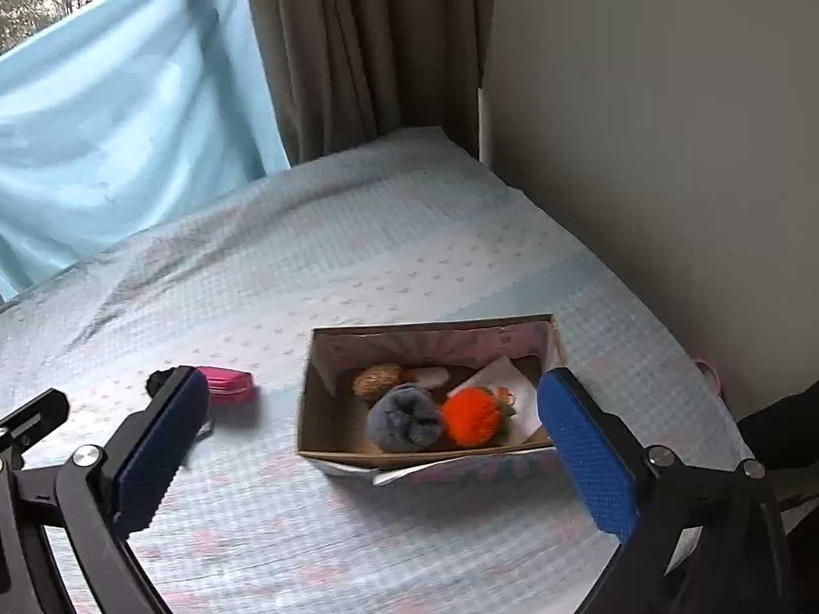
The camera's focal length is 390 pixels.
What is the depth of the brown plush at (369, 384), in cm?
47.8
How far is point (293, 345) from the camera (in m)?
0.576
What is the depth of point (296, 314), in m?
0.618
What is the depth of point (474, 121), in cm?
98.2
